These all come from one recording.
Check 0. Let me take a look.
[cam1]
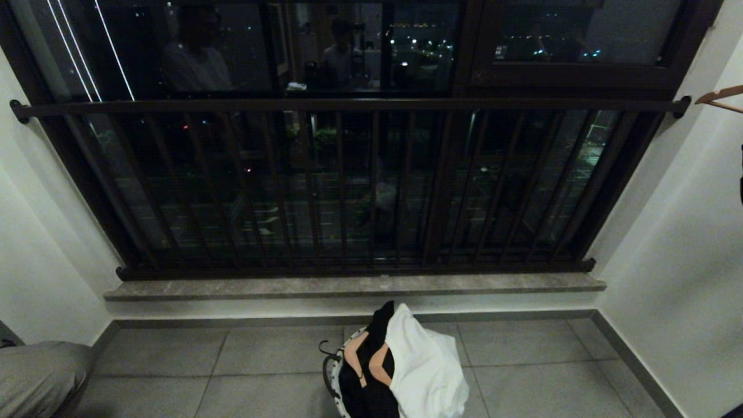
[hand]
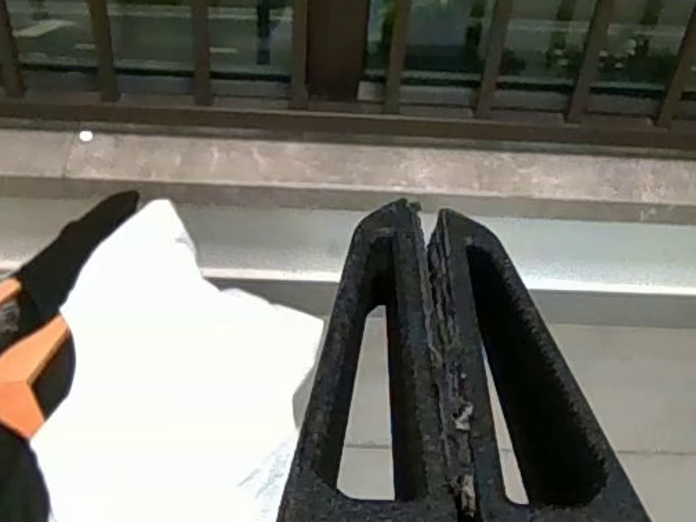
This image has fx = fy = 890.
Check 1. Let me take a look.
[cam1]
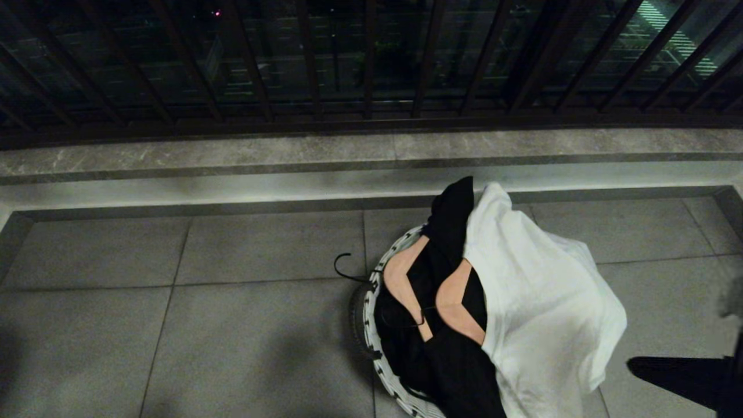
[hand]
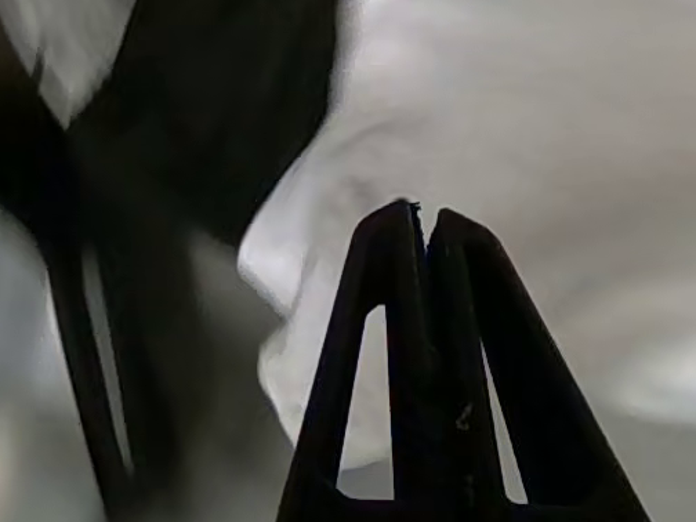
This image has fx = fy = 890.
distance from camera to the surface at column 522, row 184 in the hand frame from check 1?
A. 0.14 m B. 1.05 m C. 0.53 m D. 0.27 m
D.
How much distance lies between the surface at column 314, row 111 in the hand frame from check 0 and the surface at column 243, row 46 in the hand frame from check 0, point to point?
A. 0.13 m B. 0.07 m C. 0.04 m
A.
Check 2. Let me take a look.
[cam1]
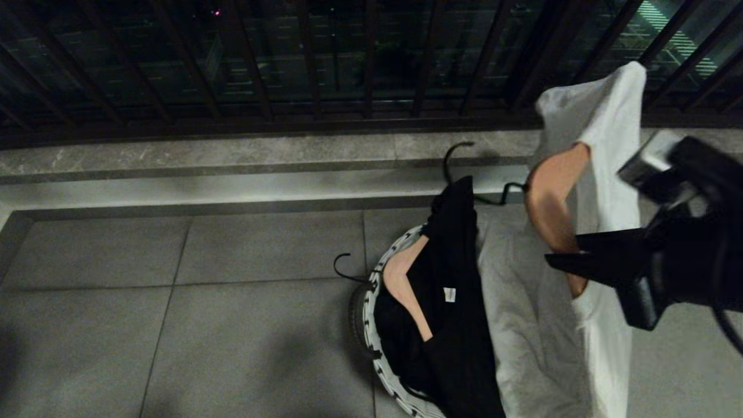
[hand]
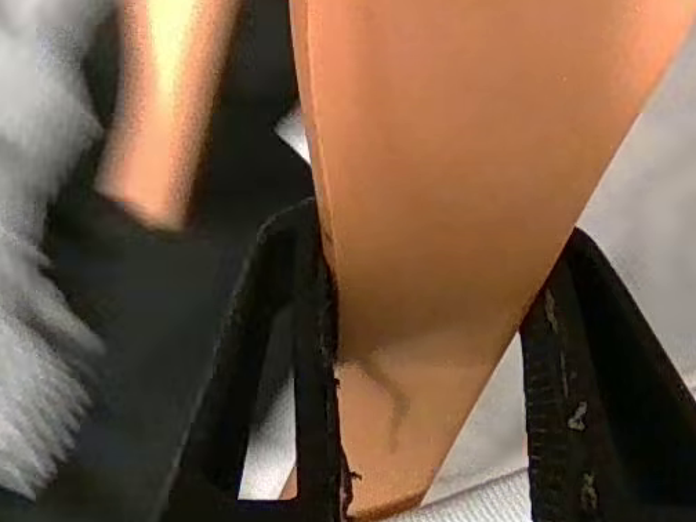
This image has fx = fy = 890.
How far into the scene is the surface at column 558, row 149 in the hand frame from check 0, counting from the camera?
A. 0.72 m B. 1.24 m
B.
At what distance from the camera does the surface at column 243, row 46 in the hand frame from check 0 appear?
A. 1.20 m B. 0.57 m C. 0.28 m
A.
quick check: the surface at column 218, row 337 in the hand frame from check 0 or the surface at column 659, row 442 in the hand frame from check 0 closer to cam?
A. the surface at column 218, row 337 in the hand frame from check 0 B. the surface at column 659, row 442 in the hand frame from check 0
A.
